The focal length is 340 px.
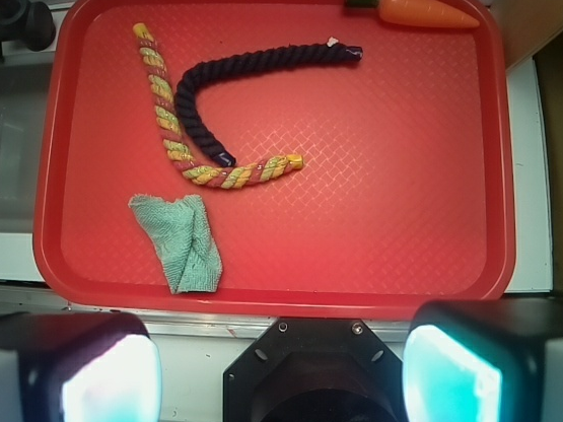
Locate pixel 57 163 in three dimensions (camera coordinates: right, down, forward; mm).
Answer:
(-188, -40, 267)

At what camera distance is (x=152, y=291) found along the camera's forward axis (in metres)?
0.260

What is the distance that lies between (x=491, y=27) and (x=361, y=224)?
21.3 centimetres

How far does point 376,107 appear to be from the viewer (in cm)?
28.5

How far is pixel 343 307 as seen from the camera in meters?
0.255

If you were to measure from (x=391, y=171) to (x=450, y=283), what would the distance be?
0.340 ft

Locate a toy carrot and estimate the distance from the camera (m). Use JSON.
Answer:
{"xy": [423, 8], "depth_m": 0.280}

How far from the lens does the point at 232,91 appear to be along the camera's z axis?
283 millimetres

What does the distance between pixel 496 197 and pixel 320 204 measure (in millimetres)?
147

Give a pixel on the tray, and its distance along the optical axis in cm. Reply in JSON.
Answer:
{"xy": [388, 167], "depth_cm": 28.0}

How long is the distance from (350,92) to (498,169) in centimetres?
13.9

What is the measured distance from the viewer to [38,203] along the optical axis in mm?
259

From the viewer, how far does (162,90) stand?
0.275m

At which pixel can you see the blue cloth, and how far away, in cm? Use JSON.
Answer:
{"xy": [183, 240], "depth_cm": 25.6}

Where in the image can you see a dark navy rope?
[233, 67]

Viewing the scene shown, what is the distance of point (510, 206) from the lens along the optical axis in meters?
0.271

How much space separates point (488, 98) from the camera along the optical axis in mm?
284

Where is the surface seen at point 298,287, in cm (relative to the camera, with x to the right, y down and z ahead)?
(1.4, 6.1, 26.9)

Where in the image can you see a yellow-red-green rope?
(169, 127)
